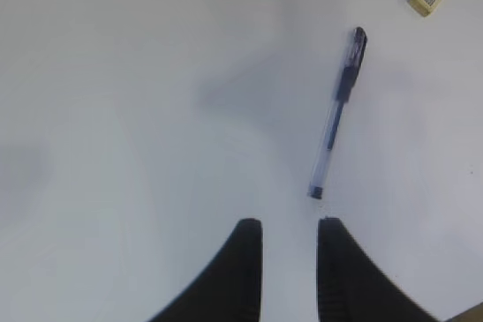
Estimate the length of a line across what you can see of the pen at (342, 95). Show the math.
Real size ≈ 14.7 cm
Opposite edges: (314, 198), (362, 29)
Apparent size = √((362 - 314)² + (198 - 29)²) = 176 px
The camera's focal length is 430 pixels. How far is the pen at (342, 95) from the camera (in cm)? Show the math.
Distance from the camera = focal length · real size / apparent size = 430 · 14.7 / 176 = 35.9 cm
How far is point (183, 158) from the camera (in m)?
0.31
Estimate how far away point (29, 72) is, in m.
0.29
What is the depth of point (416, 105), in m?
0.38
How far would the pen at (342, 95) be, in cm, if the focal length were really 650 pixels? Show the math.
Distance from the camera = focal length · real size / apparent size = 650 · 14.7 / 176 = 54.3 cm
